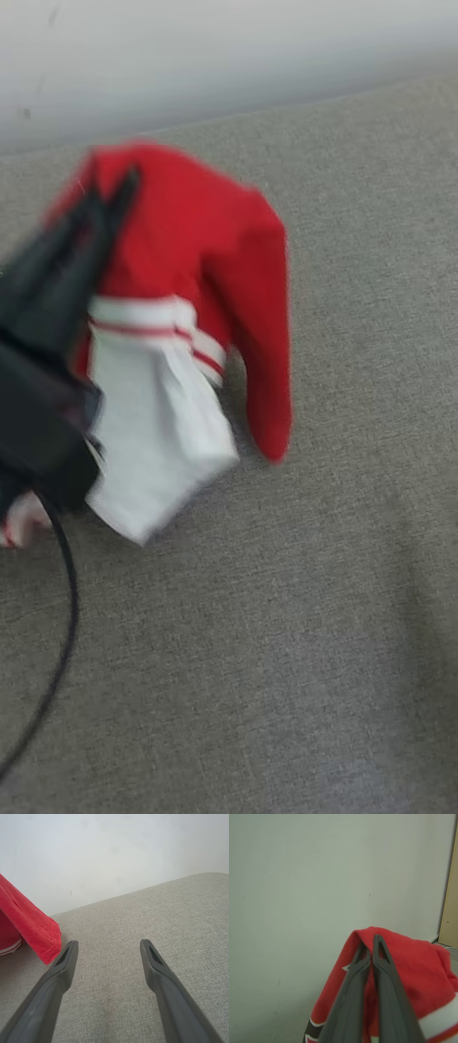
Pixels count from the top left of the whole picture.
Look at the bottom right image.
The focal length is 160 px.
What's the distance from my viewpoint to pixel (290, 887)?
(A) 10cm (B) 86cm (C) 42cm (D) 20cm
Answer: C
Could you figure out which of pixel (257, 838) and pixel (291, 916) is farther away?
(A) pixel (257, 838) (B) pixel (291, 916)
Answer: B
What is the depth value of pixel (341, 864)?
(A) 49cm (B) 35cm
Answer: A
